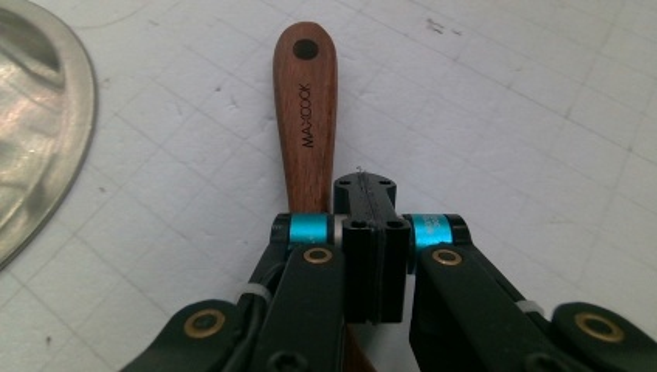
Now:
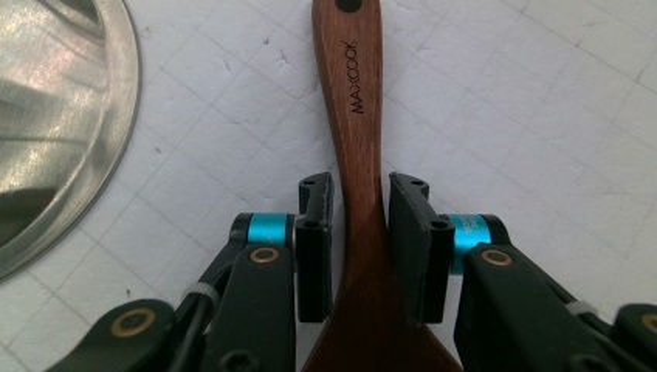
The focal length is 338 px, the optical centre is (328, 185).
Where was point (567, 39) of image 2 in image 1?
[499, 82]
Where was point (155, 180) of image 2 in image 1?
[96, 219]
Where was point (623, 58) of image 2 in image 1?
[551, 98]
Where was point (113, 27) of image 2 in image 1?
[74, 77]
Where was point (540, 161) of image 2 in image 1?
[482, 193]
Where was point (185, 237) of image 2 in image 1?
[119, 277]
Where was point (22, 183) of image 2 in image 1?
out of view
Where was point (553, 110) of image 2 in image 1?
[492, 145]
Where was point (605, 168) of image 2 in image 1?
[546, 197]
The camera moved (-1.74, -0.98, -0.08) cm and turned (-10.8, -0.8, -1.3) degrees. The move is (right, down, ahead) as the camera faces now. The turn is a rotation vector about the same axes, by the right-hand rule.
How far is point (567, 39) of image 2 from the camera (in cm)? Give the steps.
Same point in image 1: (499, 82)
Lens distortion: small
Without the rotation = (499, 82) rotated by (10.8, 0.8, 1.3) degrees = (522, 11)
Shift in x = 522 - 567 = -45 px
Pixels from centre = 522 - 328 = 194 px
Depth = (focal length * move right - pixels from centre * move ahead) / shift = (338 * (-1.74) - 194 * (-0.08)) / (-45) = (-588.12 - (-15.52)) / (-45) = -572.6 / (-45) = 12.7 cm
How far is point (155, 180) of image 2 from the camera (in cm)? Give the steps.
Same point in image 1: (96, 219)
Lens distortion: small
Without the rotation = (96, 219) rotated by (10.8, 0.8, 1.3) degrees = (103, 150)
Shift in x = 103 - 155 = -52 px
Pixels from centre = 103 - 328 = -225 px
Depth = (focal length * move right - pixels from centre * move ahead) / shift = (338 * (-1.74) - (-225) * (-0.08)) / (-52) = (-588.12 - 18) / (-52) = -606.12 / (-52) = 11.7 cm
